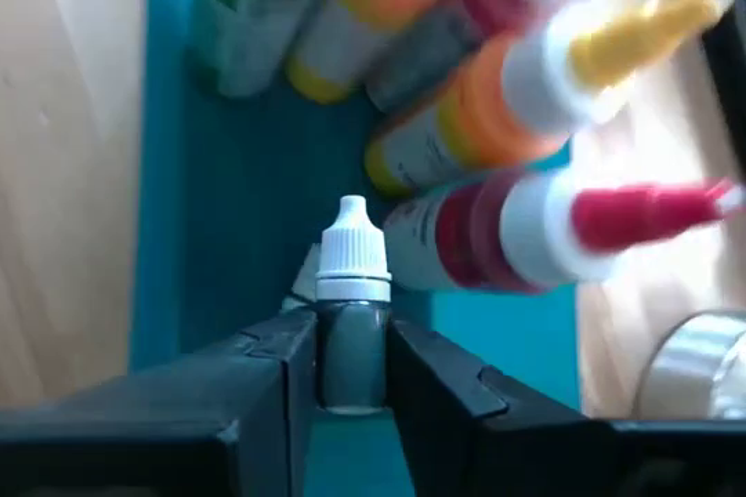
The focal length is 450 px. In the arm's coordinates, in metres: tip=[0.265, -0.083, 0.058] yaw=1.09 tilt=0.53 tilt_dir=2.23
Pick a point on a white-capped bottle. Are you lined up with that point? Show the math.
White-capped bottle: pixel (352, 311)
Spot straight below the gripper: (356, 326)
Gap right in the image ~ -0.005 m
Gap up in the image ~ 0.004 m
Image right, in the arm's axes = (cos(yaw), sin(yaw)) = (cos(1.09), sin(1.09)) = (0.462, 0.887)
Image up, in the arm's axes = (-sin(yaw), cos(yaw)) = (-0.887, 0.462)
Move = gap right * image right + gap up * image up = -0.005 * (0.462, 0.887) + 0.004 * (-0.887, 0.462) = (-0.006, -0.003) m
Goal = tip + move = (0.265, -0.083) + (-0.006, -0.003) = (0.259, -0.086) m
Length of the move = sqrt((-0.006)**2 + (-0.003)**2) = 0.007 m
Lined up (within 0.02 m)? 0.007 < 0.02, so yes
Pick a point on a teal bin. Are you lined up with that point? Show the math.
Teal bin: pixel (228, 207)
Spot straight below the gripper: (356, 326)
Gap right in the image ~ -0.028 m
Gap up in the image ~ 0.042 m
Image right, in the arm's axes = (cos(yaw), sin(yaw)) = (cos(1.09), sin(1.09)) = (0.462, 0.887)
Image up, in the arm's axes = (-sin(yaw), cos(yaw)) = (-0.887, 0.462)
Move = gap right * image right + gap up * image up = -0.028 * (0.462, 0.887) + 0.042 * (-0.887, 0.462) = (-0.050, -0.005) m
Goal = tip + move = (0.265, -0.083) + (-0.050, -0.005) = (0.215, -0.088) m
Length of the move = sqrt((-0.050)**2 + (-0.005)**2) = 0.050 m
Lined up (within 0.02 m)? 0.050 >= 0.02, so no
